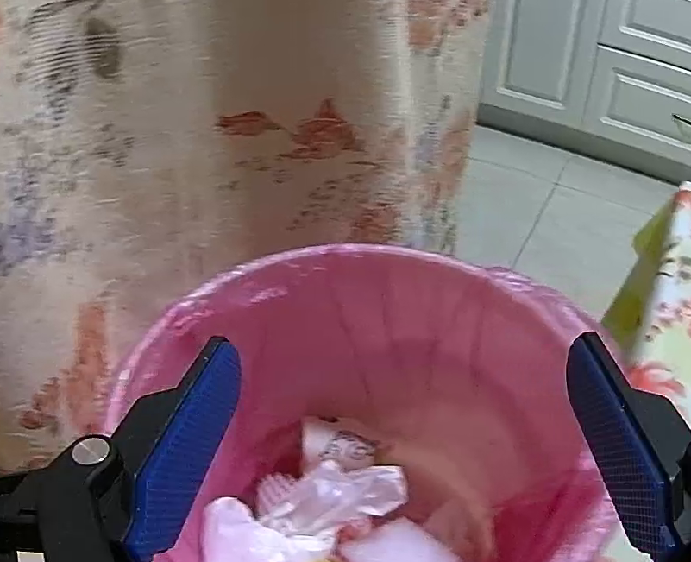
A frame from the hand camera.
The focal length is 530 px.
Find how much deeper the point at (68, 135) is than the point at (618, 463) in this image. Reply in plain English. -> Roughly 120 mm.
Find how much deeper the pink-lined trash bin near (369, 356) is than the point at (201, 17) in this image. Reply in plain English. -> Roughly 124 mm.
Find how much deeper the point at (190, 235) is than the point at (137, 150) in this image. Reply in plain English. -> Roughly 58 mm.
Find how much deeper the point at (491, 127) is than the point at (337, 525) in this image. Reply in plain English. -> Roughly 1551 mm.
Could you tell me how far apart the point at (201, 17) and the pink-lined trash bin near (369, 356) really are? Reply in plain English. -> Close to 240 mm.
